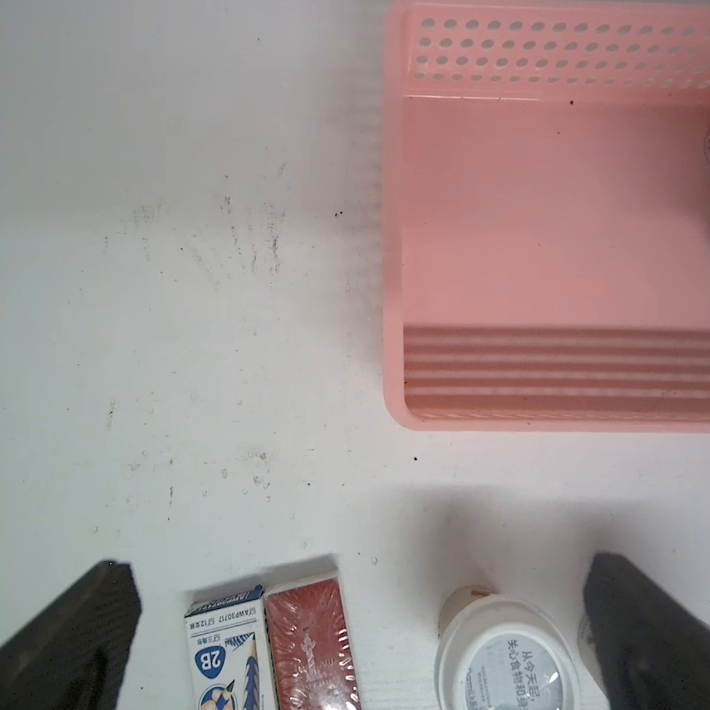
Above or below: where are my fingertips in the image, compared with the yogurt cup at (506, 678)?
Above

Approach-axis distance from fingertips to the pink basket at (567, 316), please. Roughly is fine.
25 cm

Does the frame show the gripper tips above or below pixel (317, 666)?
Above

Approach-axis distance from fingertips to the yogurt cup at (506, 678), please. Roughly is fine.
7 cm

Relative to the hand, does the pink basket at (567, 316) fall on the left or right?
Right

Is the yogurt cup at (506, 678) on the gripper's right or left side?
Right

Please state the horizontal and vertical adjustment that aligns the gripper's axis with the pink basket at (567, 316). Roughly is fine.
15 cm right, then 7 cm down

